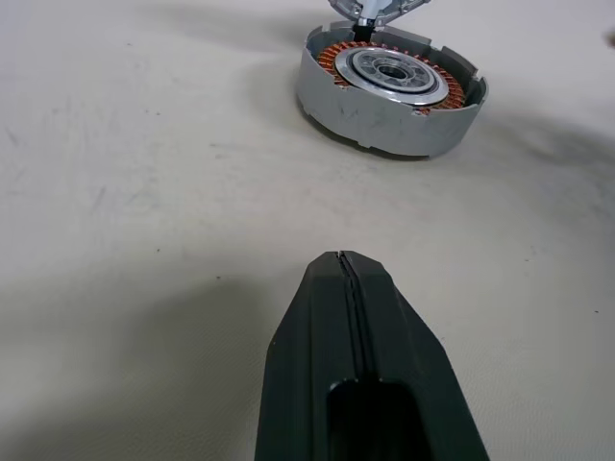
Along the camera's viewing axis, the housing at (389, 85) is 0.180 m out.
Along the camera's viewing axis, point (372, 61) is 0.196 m out.
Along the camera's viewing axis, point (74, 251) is 0.118 m out.
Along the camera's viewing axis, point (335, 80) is 0.180 m out.
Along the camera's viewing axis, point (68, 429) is 0.087 m out.
